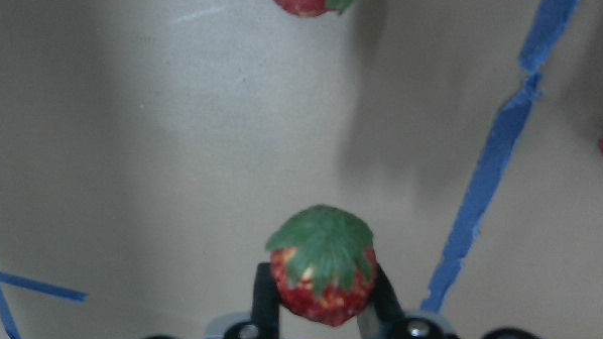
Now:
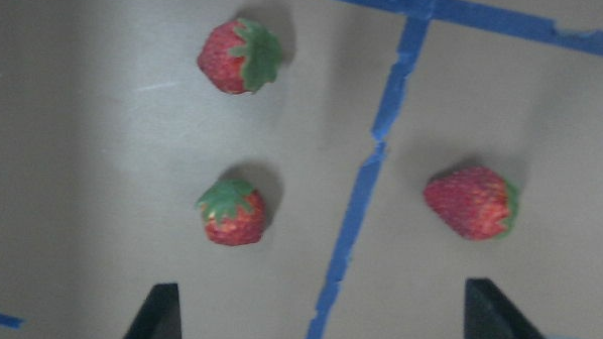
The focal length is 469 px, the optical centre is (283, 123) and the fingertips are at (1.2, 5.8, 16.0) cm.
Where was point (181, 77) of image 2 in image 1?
out of view
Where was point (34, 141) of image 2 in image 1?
[56, 99]
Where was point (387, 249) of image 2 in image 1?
[533, 218]
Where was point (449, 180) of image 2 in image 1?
out of view
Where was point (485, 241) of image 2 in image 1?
out of view
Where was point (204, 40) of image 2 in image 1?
out of view
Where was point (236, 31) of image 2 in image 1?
out of view
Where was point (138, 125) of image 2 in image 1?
[180, 70]
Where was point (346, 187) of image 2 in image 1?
[476, 139]
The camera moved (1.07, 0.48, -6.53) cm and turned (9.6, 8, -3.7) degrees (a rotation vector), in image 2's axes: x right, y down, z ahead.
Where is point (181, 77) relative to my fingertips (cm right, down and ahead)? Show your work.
Same point in image 1: out of view, so can't triangulate
Estimated depth ≈ 21.6 cm
Right of the camera = (x − centre x) × depth ÷ focal length = (181 − 283) × 21.6 ÷ 469 = -4.7 cm
Down from the camera = (y − centre y) × depth ÷ focal length = (77 − 123) × 21.6 ÷ 469 = -2.1 cm
From the fingertips = (right, down, depth) − fingertips = (-4.7, -2.1, 21.6) − (1.2, 5.8, 16.0) = (-5.9, -7.9, 5.6) cm
Is that point where the fingertips would close? no
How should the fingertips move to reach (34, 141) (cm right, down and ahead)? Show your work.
Same point in image 1: (56, 99)
Lens distortion: small
With the camera's turn undone = (56, 99) rotated by (-9.6, -8, 3.7) degrees = (-33, 161)
Shift in x = -33 − 34 = -67 px
Pixels from centre = -33 − 283 = -316 px
Depth = (focal length × move right − pixels from centre × move ahead) ÷ shift = (469 × 1.07 − (-316) × (-6.53)) ÷ (-67) = (501.83 − 2063.48) ÷ (-67) = -1561.65 ÷ (-67) = 23.3 cm
Right of the camera = (x − centre x) × depth ÷ focal length = (34 − 283) × 23.3 ÷ 469 = -12.4 cm
Down from the camera = (y − centre y) × depth ÷ focal length = (141 − 123) × 23.3 ÷ 469 = 0.9 cm
From the fingertips = (right, down, depth) − fingertips = (-12.4, 0.9, 23.3) − (1.2, 5.8, 16.0) = (-13.6, -4.9, 7.3) cm
Is that point where the fingertips would close? no
